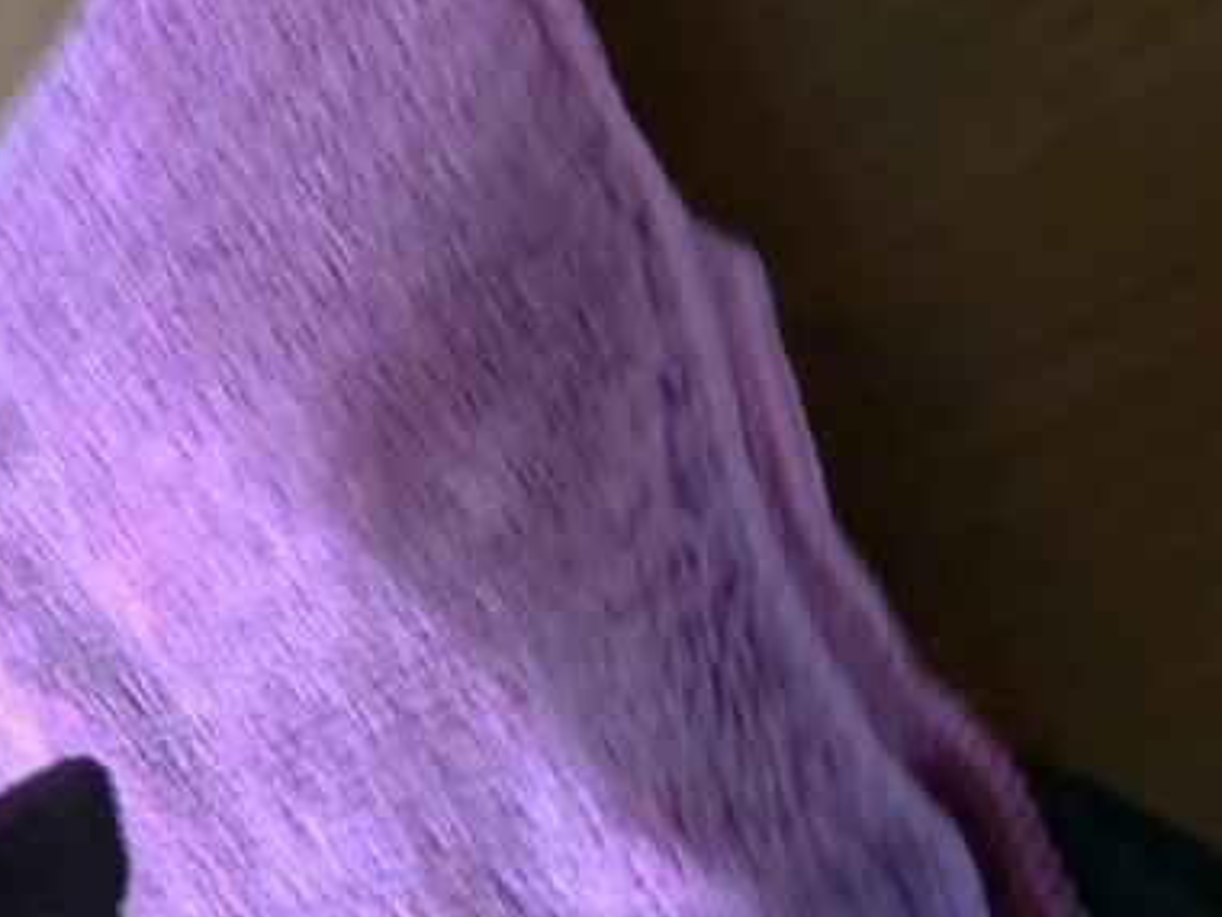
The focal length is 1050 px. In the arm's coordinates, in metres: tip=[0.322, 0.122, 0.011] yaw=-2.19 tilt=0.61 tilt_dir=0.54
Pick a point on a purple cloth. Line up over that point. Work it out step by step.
Purple cloth: pixel (268, 484)
Where the gripper would land: (643, 785)
Gap right in the image: about -0.055 m
Gap up in the image: about 0.024 m
Image right, in the arm's axes = (cos(yaw), sin(yaw)) = (cos(-2.19), sin(-2.19)) = (-0.580, -0.814)
Image up, in the arm's axes = (-sin(yaw), cos(yaw)) = (0.814, -0.580)
Move = gap right * image right + gap up * image up = -0.055 * (-0.580, -0.814) + 0.024 * (0.814, -0.580) = (0.051, 0.031) m
Target = tip + move = (0.322, 0.122) + (0.051, 0.031) = (0.373, 0.153) m
Length of the move = sqrt(0.051^2 + 0.031^2) = 0.060 m
Lined up before moving (within 0.02 m)? 0.060 >= 0.02, so no
